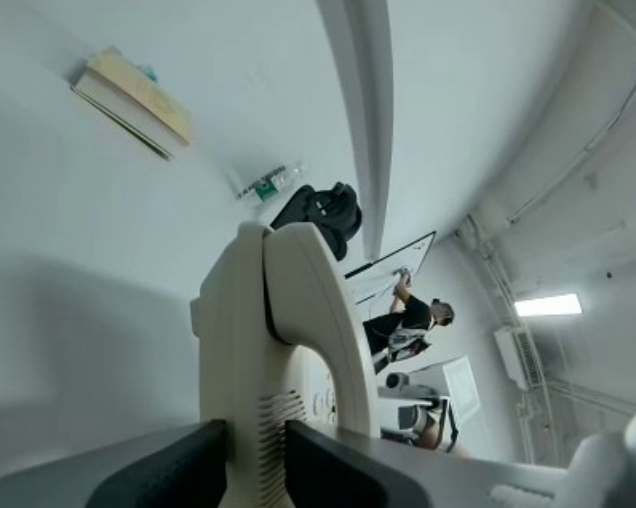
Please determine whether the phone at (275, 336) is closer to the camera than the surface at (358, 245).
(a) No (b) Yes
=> (b) Yes
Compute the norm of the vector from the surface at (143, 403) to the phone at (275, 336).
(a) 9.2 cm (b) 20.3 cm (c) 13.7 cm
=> (c) 13.7 cm
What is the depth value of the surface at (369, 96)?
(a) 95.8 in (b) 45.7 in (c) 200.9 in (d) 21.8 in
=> (b) 45.7 in
